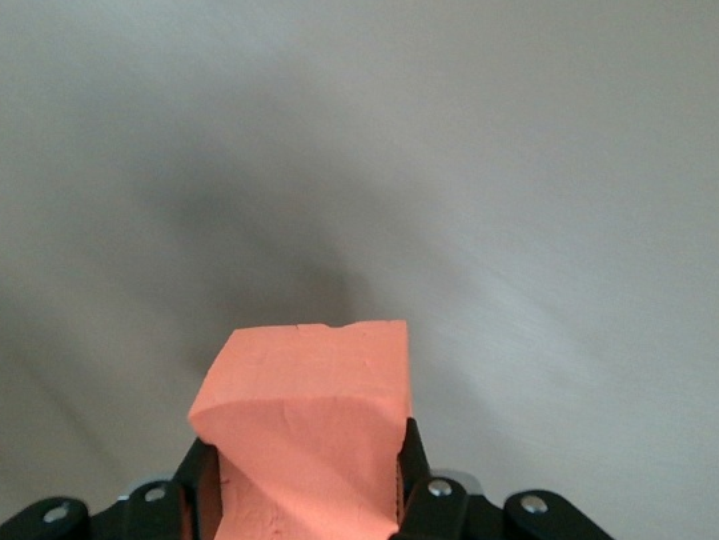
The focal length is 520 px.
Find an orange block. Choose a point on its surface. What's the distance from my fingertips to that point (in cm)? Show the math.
Where the fingertips would meet: pixel (311, 444), depth ≈ 16.4 cm
Orange block: pixel (302, 407), depth ≈ 13.2 cm
Forward = object depth − fingertip depth = 13.2 − 16.4 = -3.2 cm
Right of the fingertips ≈ 0.0 cm
Down from the fingertips ≈ -2.1 cm
Straight-line distance = √(forward² + right² + down²) = √((-3.2)² + 0.0² + (-2.1)²) = 3.8 cm
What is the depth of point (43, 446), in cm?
27.3
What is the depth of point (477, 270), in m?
0.251
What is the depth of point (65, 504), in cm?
10.9
